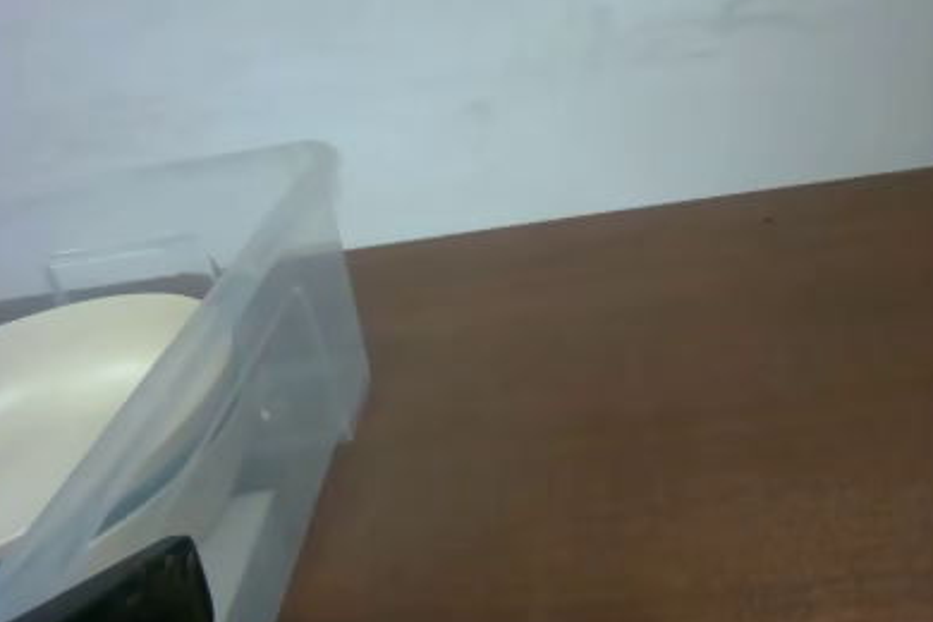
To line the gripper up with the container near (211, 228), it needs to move 21 centimeters left.
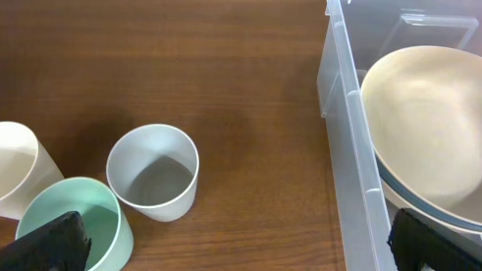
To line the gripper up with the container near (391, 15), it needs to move 16 centimeters right.
